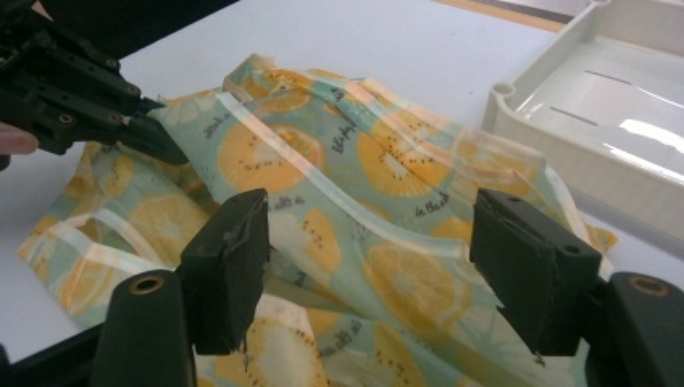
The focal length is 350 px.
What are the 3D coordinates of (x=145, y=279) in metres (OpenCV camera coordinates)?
(-0.036, 0.016, 0.065)

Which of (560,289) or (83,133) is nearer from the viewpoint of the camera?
(560,289)

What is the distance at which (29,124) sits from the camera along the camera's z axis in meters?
0.174

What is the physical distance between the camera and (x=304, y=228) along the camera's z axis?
0.505ft

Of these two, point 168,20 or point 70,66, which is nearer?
point 70,66

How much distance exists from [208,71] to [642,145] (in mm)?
386

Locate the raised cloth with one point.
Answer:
(339, 152)

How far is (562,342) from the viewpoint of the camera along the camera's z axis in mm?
70

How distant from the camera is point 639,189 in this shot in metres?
0.194

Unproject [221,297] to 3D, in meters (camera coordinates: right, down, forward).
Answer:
(-0.023, 0.020, 0.067)

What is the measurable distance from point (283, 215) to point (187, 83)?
0.274 m

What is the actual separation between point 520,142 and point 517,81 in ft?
0.172

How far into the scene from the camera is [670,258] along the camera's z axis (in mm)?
194

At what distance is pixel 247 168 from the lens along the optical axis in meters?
0.169

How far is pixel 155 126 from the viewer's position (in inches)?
7.92

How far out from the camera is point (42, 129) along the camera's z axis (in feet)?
0.590

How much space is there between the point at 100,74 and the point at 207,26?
0.894 feet

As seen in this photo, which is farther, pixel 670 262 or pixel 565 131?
pixel 565 131
